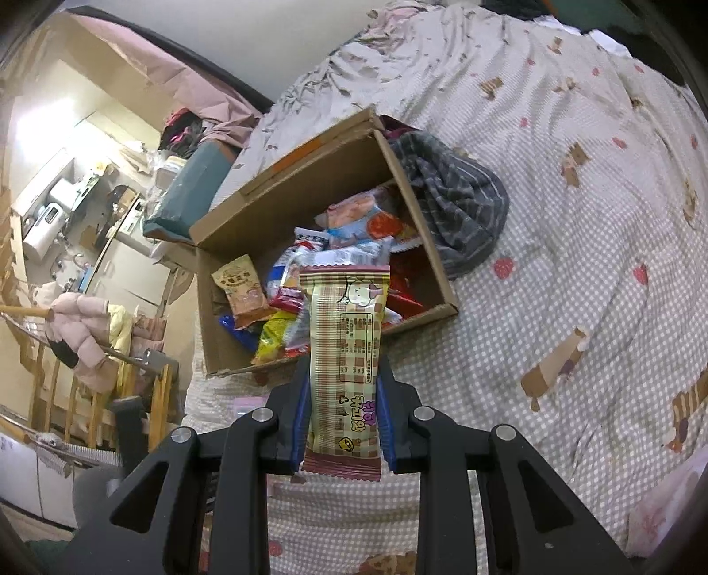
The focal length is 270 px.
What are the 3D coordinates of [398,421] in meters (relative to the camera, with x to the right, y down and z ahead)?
(0.017, 0.039, 0.076)

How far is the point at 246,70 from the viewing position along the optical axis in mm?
1014

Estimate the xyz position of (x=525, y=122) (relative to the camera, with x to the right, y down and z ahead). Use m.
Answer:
(0.245, -0.231, 0.250)

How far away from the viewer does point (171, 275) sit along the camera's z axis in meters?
2.504

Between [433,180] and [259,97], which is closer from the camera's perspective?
[433,180]

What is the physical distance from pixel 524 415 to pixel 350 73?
3.743 feet

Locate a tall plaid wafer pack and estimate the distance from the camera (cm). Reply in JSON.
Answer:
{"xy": [348, 354], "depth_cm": 10.9}

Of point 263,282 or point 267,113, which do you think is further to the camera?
point 267,113

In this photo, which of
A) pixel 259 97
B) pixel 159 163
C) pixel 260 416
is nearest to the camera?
pixel 260 416

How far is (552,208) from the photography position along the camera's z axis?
8.35 inches

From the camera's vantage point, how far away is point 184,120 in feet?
2.711

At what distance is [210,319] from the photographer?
32.6 cm

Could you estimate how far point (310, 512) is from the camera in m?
0.227

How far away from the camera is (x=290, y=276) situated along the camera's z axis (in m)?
0.283

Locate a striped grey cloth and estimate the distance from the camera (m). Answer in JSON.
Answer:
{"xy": [456, 199], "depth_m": 0.263}

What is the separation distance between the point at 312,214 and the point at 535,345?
0.962 ft

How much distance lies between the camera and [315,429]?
103 mm

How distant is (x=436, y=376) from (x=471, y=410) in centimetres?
4.7

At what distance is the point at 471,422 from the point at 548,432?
7.0 cm
